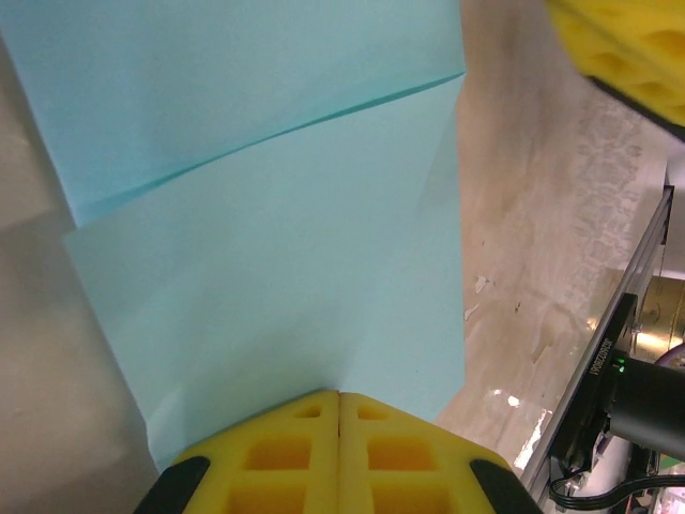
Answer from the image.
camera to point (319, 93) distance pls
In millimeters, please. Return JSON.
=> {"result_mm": 78}
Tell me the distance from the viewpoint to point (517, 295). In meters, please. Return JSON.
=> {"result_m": 0.175}
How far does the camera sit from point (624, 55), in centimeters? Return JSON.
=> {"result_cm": 9.0}
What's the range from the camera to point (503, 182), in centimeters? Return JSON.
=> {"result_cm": 14.5}
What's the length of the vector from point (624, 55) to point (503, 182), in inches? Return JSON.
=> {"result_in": 2.3}
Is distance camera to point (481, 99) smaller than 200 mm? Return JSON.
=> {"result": true}
